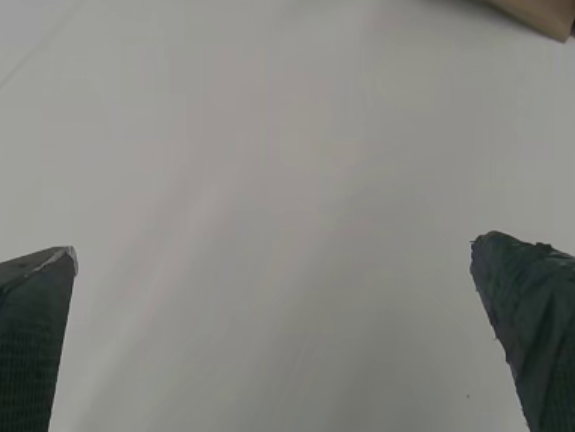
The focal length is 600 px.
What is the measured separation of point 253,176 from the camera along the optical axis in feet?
0.723

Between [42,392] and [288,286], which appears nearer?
[42,392]

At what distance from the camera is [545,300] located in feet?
0.274

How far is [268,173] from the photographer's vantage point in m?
0.220

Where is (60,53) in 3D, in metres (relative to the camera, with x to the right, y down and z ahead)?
(-0.106, -0.076, 0.269)

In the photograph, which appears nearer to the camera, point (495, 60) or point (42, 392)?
point (42, 392)

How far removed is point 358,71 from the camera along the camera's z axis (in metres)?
0.240

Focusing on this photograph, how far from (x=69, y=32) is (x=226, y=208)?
132mm

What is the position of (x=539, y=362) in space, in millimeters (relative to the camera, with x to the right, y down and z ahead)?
(35, 20, 86)

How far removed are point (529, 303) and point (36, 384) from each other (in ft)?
0.230

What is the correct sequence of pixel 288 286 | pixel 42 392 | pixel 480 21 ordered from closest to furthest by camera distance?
pixel 42 392 < pixel 288 286 < pixel 480 21

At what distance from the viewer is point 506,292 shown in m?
0.095

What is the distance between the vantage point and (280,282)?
7.69 inches

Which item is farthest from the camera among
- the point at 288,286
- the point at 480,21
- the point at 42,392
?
the point at 480,21

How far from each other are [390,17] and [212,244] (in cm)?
12.4

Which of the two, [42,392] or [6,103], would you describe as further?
[6,103]

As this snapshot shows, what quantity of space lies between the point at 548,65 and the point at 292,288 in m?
0.129

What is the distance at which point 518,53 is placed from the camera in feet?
0.768

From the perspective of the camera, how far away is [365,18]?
25.4 centimetres

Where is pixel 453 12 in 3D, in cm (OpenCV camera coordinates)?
(6.8, -8.4, 24.9)

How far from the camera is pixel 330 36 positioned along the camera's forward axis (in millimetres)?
251

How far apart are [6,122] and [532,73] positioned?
0.708 ft
